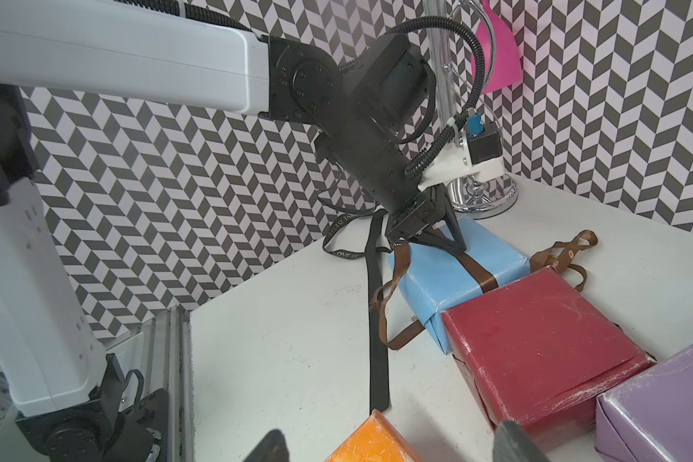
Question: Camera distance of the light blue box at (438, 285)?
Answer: Approx. 0.378 m.

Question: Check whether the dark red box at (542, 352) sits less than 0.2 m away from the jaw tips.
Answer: No.

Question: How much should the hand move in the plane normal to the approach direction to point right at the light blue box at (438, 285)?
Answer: Right by 0.080 m and down by 0.107 m.

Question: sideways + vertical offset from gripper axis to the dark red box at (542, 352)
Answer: Right by 0.152 m and down by 0.109 m.

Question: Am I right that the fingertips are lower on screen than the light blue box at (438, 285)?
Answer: Yes.

